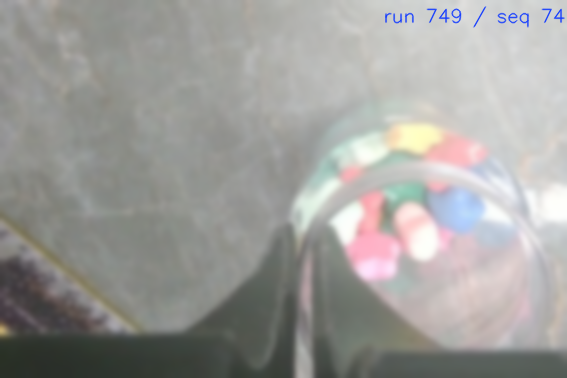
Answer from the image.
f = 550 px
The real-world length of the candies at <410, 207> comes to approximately 2.1 centimeters.
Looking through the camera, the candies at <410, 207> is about 19.7 centimeters away.
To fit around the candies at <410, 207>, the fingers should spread 1.3 centimeters.
